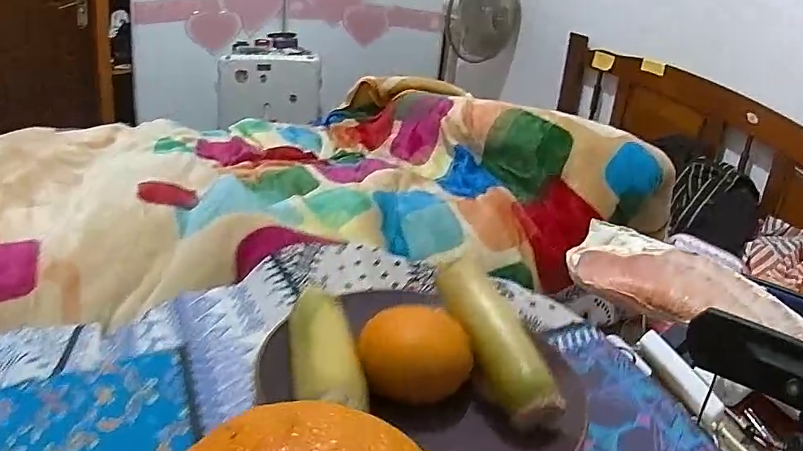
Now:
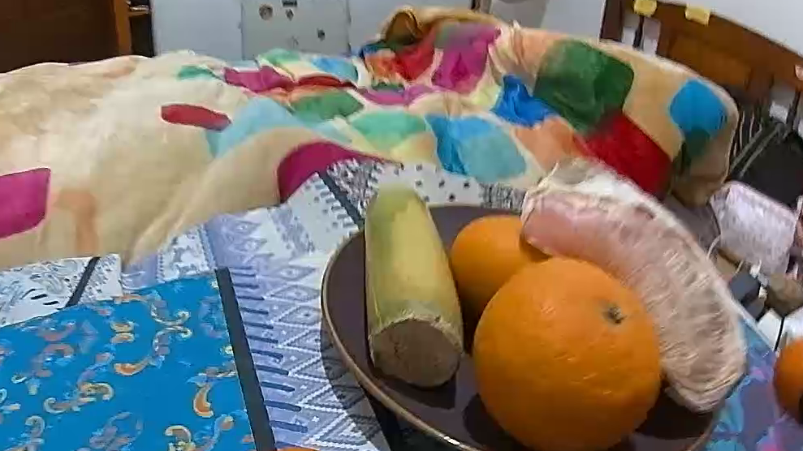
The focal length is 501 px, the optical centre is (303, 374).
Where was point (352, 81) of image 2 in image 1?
[315, 152]
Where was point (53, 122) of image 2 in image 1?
[43, 194]
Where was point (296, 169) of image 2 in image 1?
[252, 251]
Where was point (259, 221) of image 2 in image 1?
[219, 298]
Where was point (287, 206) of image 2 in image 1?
[243, 284]
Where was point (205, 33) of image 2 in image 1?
[183, 93]
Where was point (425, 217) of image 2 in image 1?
[338, 317]
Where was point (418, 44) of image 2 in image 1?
[380, 113]
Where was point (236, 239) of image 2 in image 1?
[199, 314]
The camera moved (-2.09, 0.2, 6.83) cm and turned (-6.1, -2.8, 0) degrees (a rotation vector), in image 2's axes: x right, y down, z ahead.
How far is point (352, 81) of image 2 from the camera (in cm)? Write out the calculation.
Same point in image 1: (315, 152)
Lens distortion: too large to triangulate
Depth ≈ 82.7 cm
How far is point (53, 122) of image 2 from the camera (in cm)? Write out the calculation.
Same point in image 1: (43, 194)
Lens distortion: too large to triangulate
Depth ≈ 49.9 cm
